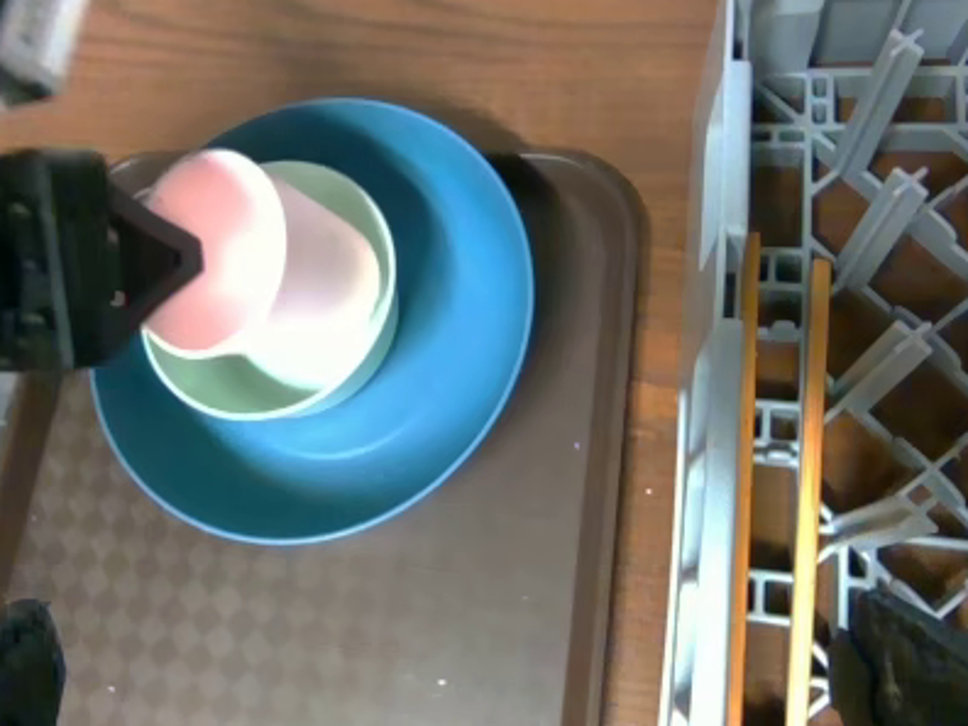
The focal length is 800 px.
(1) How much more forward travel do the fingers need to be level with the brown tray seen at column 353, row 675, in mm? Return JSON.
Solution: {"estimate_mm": 182}
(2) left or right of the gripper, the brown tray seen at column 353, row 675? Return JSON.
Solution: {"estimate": "left"}
